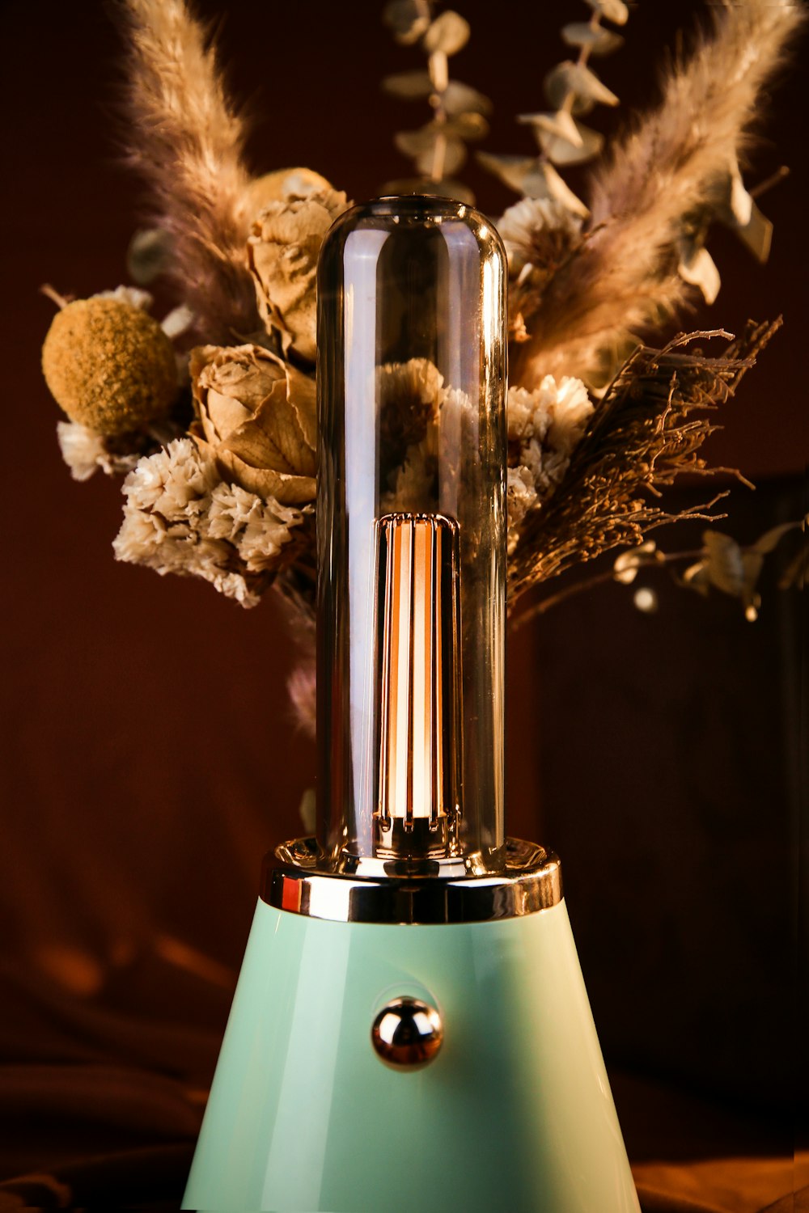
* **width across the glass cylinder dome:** 4.2 cm
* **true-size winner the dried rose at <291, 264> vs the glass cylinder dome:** the glass cylinder dome
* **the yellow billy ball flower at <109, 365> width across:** 3.1 cm
